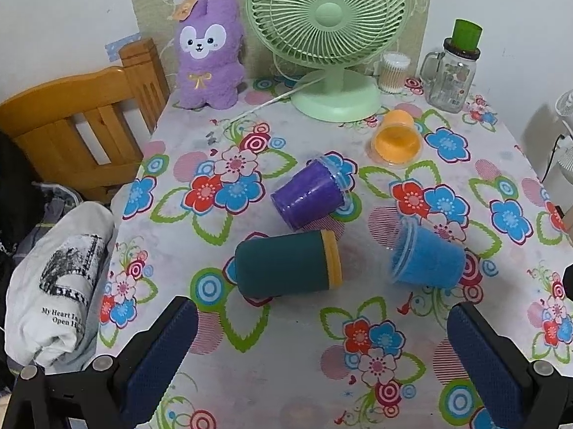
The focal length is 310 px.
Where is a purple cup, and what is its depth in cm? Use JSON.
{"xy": [310, 193], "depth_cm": 35.4}
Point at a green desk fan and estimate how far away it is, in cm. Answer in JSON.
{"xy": [330, 26], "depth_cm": 33.9}
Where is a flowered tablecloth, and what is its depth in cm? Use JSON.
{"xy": [298, 372], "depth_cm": 28.8}
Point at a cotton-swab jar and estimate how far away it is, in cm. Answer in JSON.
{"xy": [393, 71], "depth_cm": 54.4}
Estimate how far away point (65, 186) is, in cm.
69.5
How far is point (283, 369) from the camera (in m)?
0.289
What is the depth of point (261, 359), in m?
0.294
